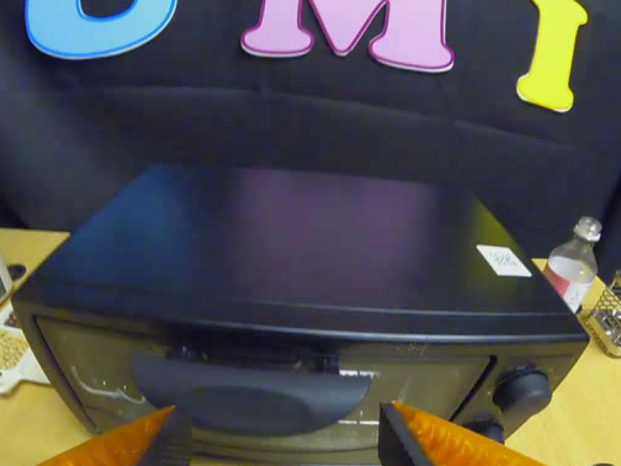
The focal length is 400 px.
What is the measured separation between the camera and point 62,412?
284mm

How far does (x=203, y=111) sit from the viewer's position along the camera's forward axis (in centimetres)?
68.5

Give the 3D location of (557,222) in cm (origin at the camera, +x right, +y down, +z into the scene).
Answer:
(63.2, -3.9, 89.4)

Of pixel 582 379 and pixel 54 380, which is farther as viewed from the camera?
pixel 582 379

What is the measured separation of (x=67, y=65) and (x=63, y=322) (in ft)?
2.198

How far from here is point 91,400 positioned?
212 mm

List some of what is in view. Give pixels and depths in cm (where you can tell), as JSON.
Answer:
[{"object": "black toaster oven", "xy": [296, 287], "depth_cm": 20.6}, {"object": "clear bottle", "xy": [572, 265]}]

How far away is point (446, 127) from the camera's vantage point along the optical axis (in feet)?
2.438

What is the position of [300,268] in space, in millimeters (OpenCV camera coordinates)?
(-6, 22, 223)

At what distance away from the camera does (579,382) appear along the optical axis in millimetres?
355

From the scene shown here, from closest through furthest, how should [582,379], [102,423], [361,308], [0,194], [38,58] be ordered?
1. [361,308]
2. [102,423]
3. [582,379]
4. [38,58]
5. [0,194]

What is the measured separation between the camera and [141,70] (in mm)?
628

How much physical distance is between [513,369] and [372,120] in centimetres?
62.7

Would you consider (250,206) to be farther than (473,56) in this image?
No

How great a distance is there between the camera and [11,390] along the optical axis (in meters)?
0.292

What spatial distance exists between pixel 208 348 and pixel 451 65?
2.431ft

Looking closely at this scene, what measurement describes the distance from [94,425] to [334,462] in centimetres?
18.2

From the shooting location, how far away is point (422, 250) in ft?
0.838
